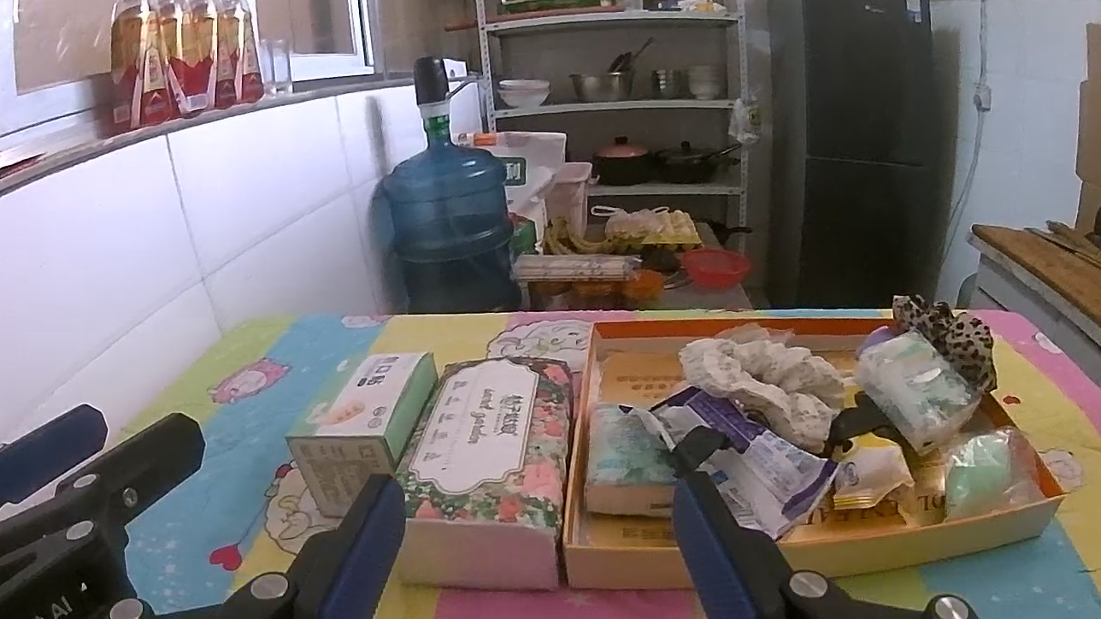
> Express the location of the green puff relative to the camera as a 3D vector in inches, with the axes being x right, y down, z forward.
9.4, 3.0, 8.0
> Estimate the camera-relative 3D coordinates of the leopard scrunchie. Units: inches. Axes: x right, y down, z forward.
10.4, -0.2, 10.6
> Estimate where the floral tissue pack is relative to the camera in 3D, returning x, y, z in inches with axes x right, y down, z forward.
-1.0, 2.2, 9.8
